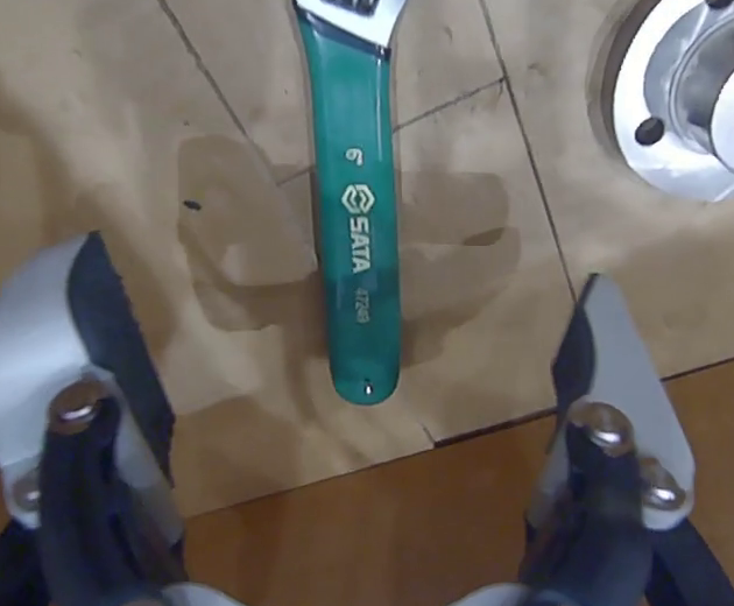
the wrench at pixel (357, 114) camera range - 12cm
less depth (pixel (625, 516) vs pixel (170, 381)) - pixel (625, 516)
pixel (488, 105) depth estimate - 13cm
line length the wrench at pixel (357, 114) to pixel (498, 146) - 4cm
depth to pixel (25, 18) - 12cm
